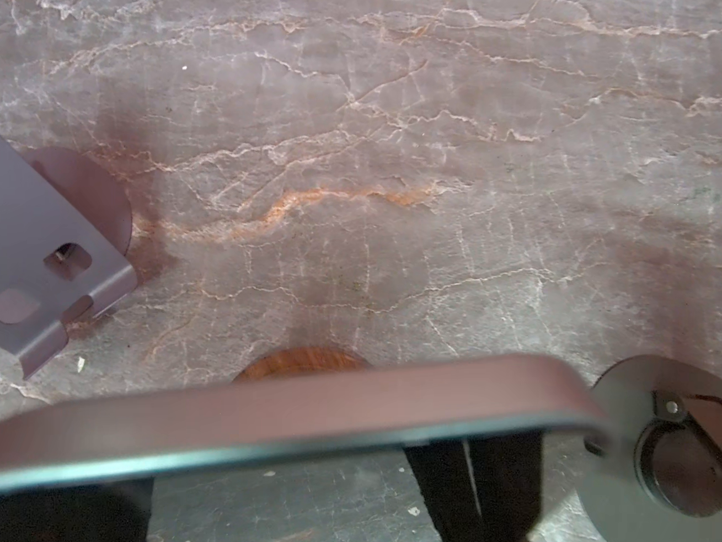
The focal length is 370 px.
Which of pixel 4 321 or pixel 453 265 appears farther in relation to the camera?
pixel 453 265

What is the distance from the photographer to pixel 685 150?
0.213m

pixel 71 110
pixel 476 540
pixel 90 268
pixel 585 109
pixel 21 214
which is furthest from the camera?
pixel 585 109

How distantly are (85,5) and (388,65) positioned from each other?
0.560 feet

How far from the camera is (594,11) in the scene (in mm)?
225

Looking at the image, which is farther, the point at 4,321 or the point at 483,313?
the point at 483,313

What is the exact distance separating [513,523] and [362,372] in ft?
0.134

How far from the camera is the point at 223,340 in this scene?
0.540 feet

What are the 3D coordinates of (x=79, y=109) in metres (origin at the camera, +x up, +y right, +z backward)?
(0.079, -0.149, -0.179)

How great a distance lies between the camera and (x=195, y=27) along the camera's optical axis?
19.7 cm

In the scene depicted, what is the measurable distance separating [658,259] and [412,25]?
0.535ft

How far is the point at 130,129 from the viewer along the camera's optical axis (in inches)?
7.10

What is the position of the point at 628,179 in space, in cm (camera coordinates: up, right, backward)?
(4.1, 12.8, -20.6)

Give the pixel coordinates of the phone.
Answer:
(266, 416)

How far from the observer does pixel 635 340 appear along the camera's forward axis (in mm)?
189

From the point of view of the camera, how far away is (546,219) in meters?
0.196

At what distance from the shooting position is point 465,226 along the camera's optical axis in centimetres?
19.1

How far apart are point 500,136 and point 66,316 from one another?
219 mm
